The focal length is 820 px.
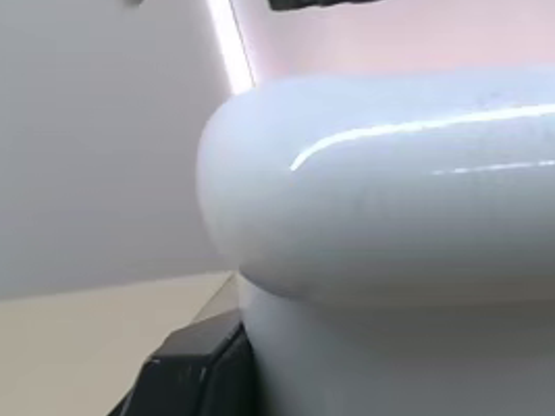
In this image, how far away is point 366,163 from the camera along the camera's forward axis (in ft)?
0.24

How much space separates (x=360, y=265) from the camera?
2.94 inches

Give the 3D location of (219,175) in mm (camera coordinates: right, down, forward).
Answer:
(-5, -3, 74)

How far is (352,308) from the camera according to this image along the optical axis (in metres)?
0.08

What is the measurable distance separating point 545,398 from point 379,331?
0.065 ft

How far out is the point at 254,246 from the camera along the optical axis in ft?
0.25

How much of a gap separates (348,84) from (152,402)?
0.04m

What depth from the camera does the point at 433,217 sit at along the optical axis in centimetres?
7.2

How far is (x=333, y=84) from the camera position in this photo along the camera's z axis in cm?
7.9

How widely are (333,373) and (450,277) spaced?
2.0cm

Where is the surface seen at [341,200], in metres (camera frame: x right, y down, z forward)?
(0.006, -0.001, 0.073)

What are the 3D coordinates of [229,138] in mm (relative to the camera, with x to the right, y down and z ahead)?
(-4, -6, 75)

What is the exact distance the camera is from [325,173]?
2.89 inches

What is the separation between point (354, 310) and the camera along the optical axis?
0.08m

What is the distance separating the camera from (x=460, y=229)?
7.2 centimetres
